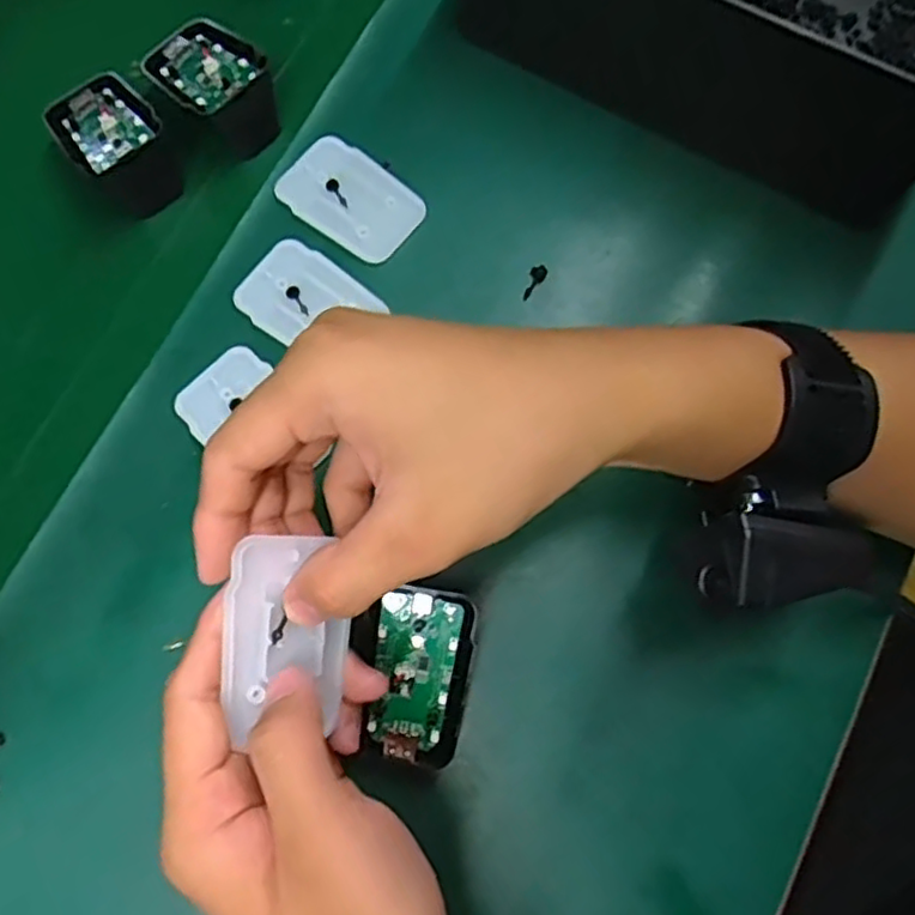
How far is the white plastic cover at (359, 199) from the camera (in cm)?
37.5
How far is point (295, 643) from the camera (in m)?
0.254
